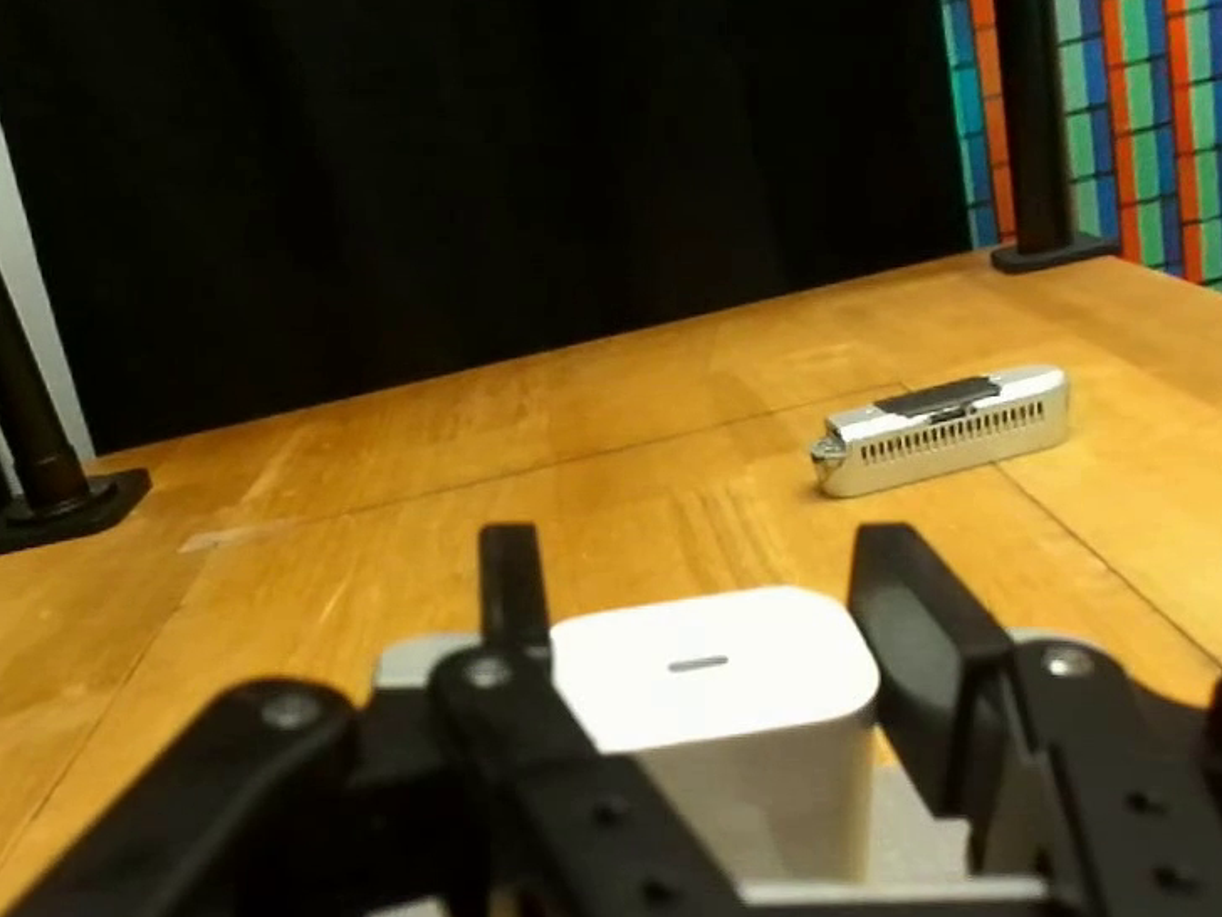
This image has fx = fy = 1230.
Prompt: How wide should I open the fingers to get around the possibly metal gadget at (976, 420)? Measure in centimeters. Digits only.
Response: 3.0

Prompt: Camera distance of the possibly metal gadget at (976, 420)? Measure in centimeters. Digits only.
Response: 42.6

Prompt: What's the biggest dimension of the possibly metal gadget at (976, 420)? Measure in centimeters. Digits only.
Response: 9.0

